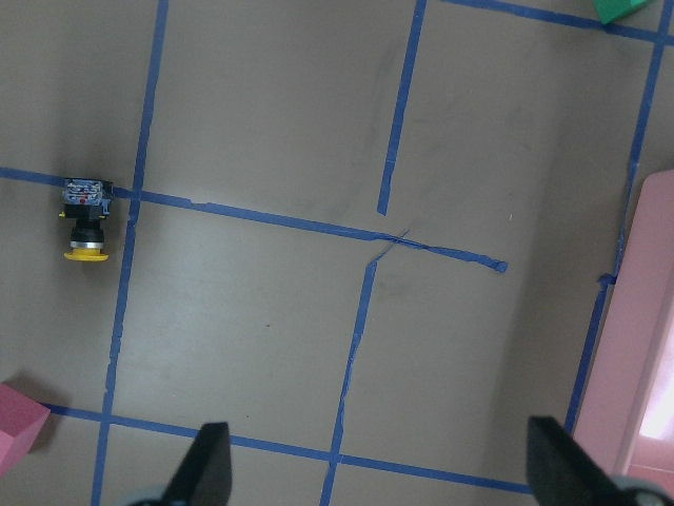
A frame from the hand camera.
Question: Identify whichever of pixel [544, 424] and pixel [57, 466] lies farther from the camera. Reply in plain English.
Answer: Pixel [57, 466] is the more distant one.

Question: what is distance of pixel [0, 306] to the camera
A rough figure will do. Reply in plain English.
Answer: 502 millimeters from the camera.

Question: Not the pixel distance, the real one: how far is pixel [403, 78] from pixel [509, 26]? A rough figure will do. Reply in plain English.
Answer: I'd say 111 millimeters.

Question: How far does pixel [0, 306] sit from pixel [544, 424]? A rough figure will do. Reply in plain English.
Answer: I'd say 545 millimeters.

Question: How much distance lies between pixel [412, 382] and pixel [57, 466], point to point? A rough figure will do. Reply in plain English.
Answer: roughly 388 millimeters

